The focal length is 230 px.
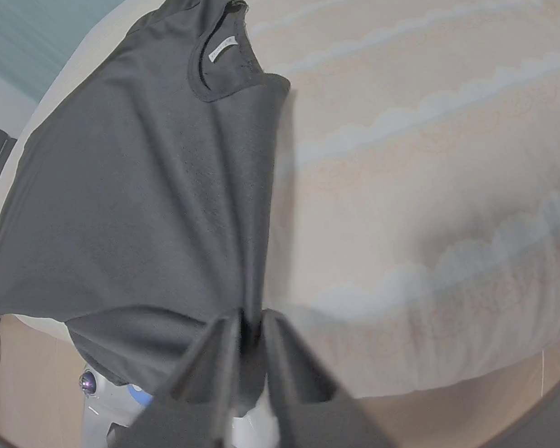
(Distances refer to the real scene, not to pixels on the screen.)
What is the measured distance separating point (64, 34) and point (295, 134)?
222.2cm

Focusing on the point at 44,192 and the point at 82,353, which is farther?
the point at 44,192

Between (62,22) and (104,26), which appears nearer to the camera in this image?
(104,26)

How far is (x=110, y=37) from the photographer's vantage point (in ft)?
1.341

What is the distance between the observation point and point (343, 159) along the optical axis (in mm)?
117

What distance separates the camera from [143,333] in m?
0.111

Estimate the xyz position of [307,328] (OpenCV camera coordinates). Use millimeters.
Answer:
(12, 46, 101)

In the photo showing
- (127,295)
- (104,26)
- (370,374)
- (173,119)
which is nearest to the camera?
(370,374)

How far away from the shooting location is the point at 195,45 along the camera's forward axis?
18.2cm

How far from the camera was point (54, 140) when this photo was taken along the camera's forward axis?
0.224m

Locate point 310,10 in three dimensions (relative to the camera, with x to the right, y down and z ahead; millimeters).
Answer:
(35, -191, 164)

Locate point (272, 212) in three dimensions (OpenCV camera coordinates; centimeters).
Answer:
(-0.4, -0.6, 11.5)

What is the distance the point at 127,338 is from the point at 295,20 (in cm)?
27.4

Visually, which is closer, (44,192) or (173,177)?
(173,177)

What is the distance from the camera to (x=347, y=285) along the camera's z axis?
0.101 metres

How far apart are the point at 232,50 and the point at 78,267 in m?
0.219

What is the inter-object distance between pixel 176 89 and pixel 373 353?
21.9 cm

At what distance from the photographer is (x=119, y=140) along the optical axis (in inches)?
6.47

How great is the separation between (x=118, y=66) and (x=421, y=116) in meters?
0.337

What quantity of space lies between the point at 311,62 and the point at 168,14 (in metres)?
0.288

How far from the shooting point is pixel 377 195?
0.107 meters

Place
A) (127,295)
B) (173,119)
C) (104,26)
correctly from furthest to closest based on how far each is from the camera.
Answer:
(104,26)
(173,119)
(127,295)

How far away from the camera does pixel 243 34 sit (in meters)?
0.175
